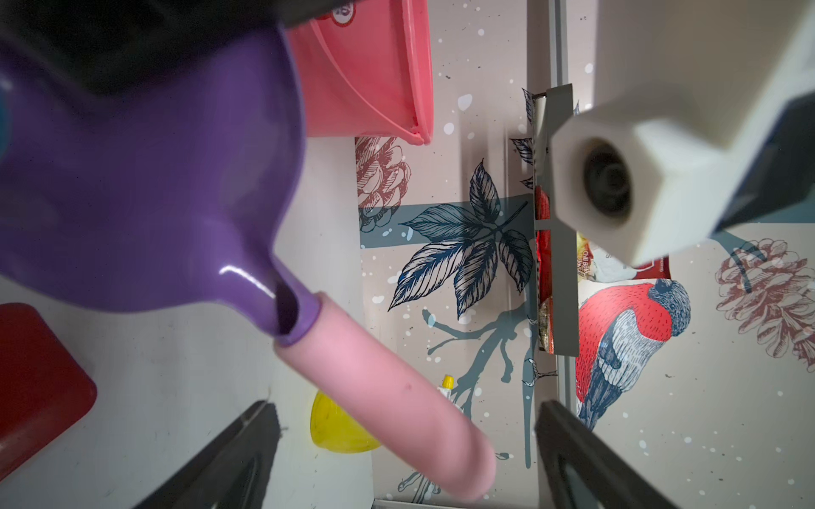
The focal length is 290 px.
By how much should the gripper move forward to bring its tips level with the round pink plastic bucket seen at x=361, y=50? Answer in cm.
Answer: It's 25.7 centimetres.
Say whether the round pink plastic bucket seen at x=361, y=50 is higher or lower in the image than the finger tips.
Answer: In the image, the round pink plastic bucket seen at x=361, y=50 appears higher than the finger tips.
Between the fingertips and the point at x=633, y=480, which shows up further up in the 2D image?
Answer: In the 2D image, the fingertips appear further up.
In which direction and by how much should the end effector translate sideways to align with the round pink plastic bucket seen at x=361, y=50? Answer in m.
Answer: Probably 0.048 metres left.
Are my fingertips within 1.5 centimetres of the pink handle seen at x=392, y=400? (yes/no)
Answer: no
